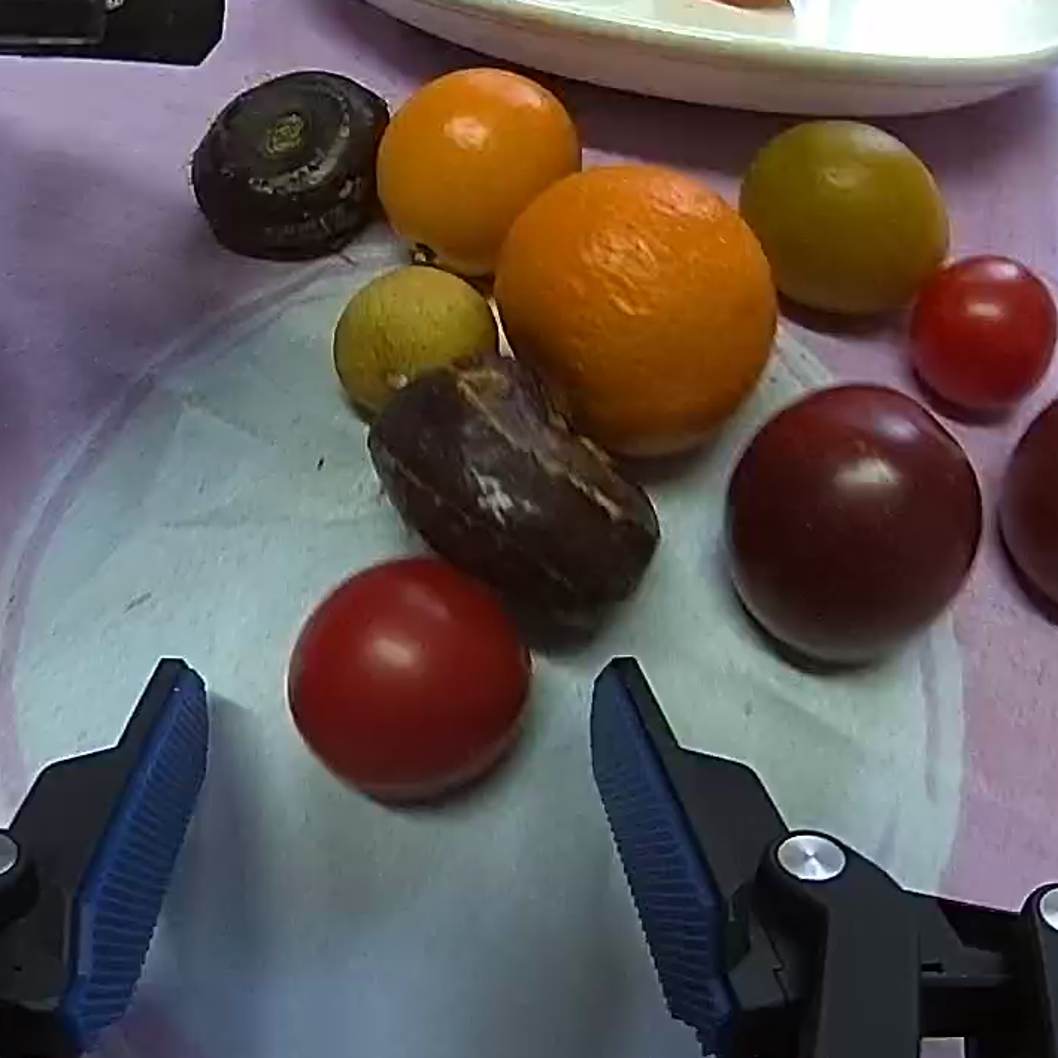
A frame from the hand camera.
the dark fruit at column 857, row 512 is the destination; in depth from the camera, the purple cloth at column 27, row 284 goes closer
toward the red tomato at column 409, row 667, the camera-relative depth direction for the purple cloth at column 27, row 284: closer
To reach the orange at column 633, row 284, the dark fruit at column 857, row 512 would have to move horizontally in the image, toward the left.
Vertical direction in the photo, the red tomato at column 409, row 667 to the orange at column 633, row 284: up.
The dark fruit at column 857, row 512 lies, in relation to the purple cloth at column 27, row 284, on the right side of it in the image.
